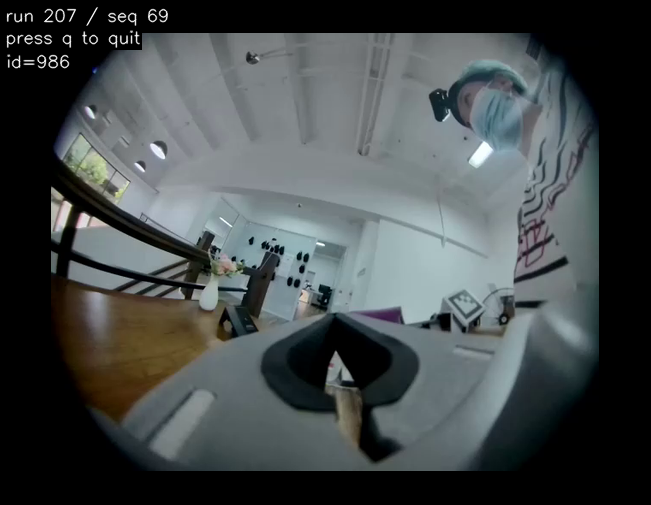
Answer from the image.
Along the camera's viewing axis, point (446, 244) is 194 centimeters out.
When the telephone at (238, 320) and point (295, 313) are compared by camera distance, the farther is point (295, 313).
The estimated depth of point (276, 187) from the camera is 215 centimeters.
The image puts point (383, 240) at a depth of 195 centimeters.
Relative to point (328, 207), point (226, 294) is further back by 106 centimeters.
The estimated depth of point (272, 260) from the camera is 176 centimeters.
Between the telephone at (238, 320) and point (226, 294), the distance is 389 centimeters.
